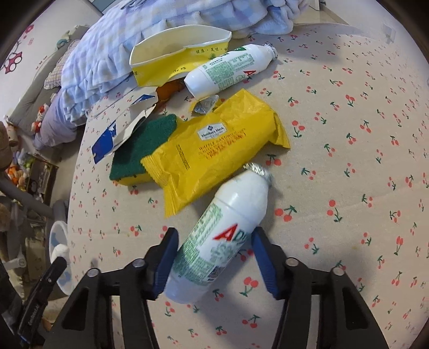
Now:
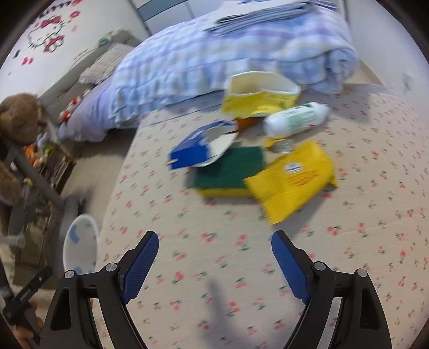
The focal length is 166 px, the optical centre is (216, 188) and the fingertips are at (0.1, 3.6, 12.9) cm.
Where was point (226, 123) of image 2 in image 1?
[146, 96]
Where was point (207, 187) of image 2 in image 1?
[120, 176]
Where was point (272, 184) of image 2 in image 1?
[172, 161]
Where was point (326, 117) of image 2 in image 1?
[272, 59]
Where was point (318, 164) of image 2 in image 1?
[251, 121]
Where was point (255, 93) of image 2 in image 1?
[172, 53]
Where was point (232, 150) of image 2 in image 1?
[145, 127]
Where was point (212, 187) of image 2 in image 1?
[124, 175]
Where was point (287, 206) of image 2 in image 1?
[188, 189]
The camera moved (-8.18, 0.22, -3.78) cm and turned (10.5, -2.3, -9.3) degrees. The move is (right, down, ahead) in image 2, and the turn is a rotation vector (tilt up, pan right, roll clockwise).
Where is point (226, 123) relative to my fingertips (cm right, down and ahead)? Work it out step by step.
Same point in image 1: (146, 96)
Lens distortion: too large to triangulate
Depth ≈ 23.9 cm
Right of the camera ≈ 1.5 cm
Down from the camera ≈ -10.0 cm
Offset = (right, down, depth) - fingertips = (1.5, -10.0, 23.9) - (0.1, 3.6, 12.9) = (1.4, -13.6, 11.0) cm
Between the fingers? no
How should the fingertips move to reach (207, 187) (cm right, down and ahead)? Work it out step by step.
Same point in image 1: (120, 176)
Lens distortion: too large to triangulate
Depth ≈ 19.3 cm
Right of the camera = (x - centre x) · depth / focal length = (207 - 216) · 19.3 / 166 = -1.0 cm
Down from the camera = (y - centre y) · depth / focal length = (187 - 188) · 19.3 / 166 = -0.1 cm
Offset = (right, down, depth) - fingertips = (-1.0, -0.1, 19.3) - (0.1, 3.6, 12.9) = (-1.1, -3.7, 6.4) cm
Between the fingers? no
